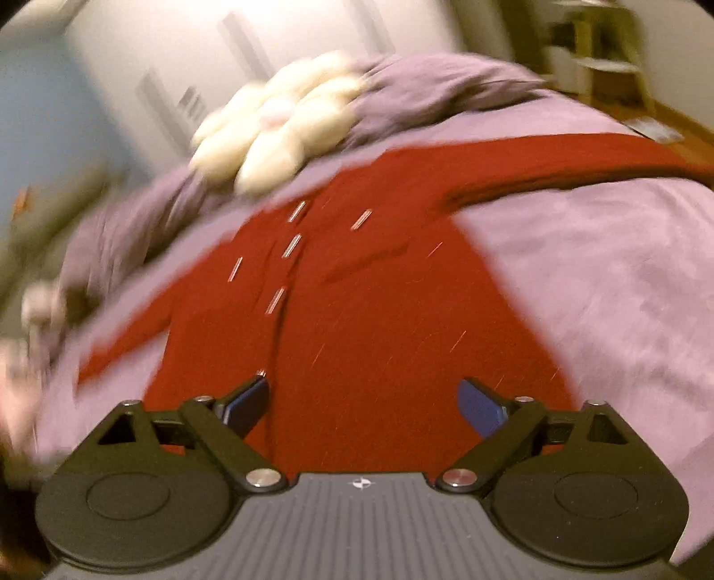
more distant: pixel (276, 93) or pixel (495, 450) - pixel (276, 93)
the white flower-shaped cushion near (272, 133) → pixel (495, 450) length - 913 millimetres
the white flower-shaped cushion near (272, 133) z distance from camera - 787 millimetres
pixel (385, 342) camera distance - 287 millimetres
